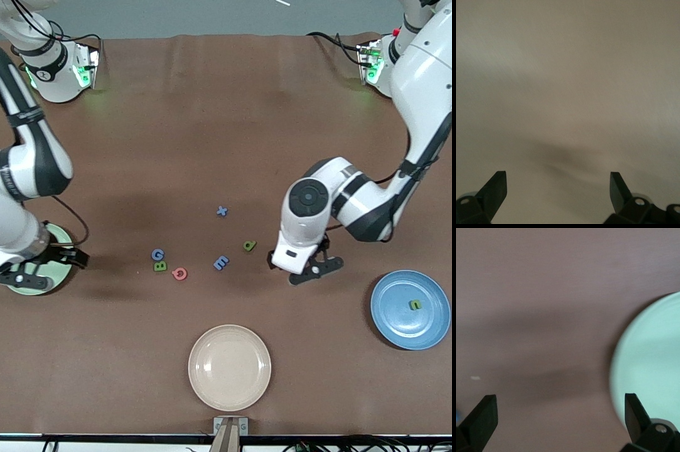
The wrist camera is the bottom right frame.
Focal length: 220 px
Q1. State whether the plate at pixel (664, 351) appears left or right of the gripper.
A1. Right

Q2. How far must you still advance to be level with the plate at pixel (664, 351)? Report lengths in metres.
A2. About 0.090 m

